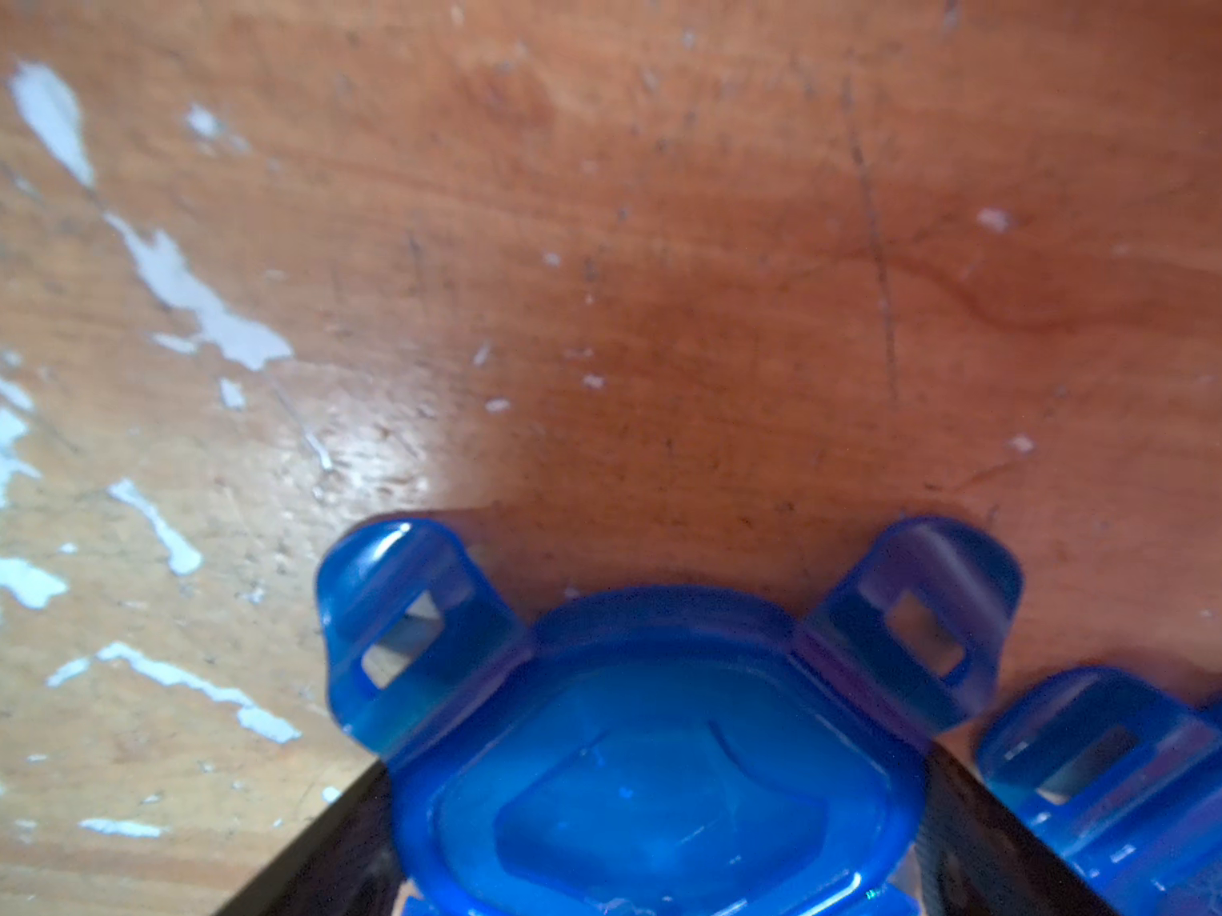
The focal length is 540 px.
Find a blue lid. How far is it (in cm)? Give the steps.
Location: (647, 825)
Edge pixels: (356, 739), (929, 739)
Apparent size = 929 - 356 = 573 px
Real size ~ 8.7 cm
Depth = focal length * real size / apparent size = 540 * 8.7 / 573 = 8.2 cm
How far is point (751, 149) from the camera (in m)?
0.056
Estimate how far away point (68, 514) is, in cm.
7.4
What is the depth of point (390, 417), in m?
0.068
